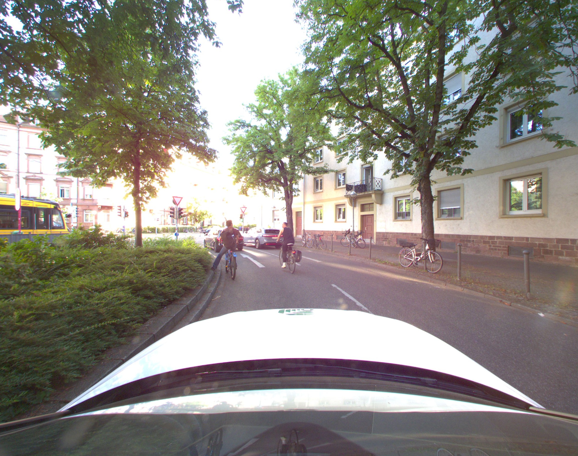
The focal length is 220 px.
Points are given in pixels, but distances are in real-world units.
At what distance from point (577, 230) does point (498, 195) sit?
2752 mm

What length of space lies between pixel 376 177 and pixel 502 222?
831 centimetres

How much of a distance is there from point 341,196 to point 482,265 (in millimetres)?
12667

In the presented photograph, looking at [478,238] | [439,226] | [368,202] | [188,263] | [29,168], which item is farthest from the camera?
[29,168]

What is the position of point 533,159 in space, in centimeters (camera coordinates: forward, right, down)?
(835, 927, -258)

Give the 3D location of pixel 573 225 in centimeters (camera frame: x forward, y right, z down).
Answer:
(731, 949, -5)

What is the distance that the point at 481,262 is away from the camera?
28.0ft

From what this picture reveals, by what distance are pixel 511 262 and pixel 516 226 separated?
1.66 m

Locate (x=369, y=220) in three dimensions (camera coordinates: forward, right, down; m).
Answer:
(17.43, 6.14, -0.51)

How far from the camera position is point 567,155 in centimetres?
745

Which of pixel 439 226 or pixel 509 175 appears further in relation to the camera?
pixel 439 226

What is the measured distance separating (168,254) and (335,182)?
1741cm

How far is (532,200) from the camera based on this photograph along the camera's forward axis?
882 cm

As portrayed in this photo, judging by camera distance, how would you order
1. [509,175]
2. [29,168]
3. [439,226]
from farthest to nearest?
[29,168] → [439,226] → [509,175]

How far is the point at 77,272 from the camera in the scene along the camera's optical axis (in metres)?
3.77

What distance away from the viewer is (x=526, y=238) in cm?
850

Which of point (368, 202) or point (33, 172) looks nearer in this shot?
point (368, 202)

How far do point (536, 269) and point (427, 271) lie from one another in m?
3.48

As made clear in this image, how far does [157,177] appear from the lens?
9.81m

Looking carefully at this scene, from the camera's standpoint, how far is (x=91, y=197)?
3443cm

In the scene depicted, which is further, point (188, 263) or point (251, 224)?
point (251, 224)

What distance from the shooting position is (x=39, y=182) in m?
32.8

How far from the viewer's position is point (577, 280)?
564 centimetres
